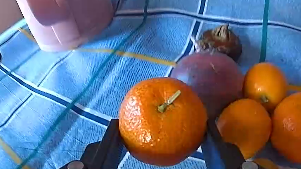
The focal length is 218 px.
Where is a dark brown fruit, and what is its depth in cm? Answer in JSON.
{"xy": [222, 39], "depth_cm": 19.4}
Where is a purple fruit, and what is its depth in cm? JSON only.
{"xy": [208, 78], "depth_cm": 13.9}
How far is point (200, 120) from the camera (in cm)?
10.3
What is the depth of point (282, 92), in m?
0.134
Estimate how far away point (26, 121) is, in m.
0.197
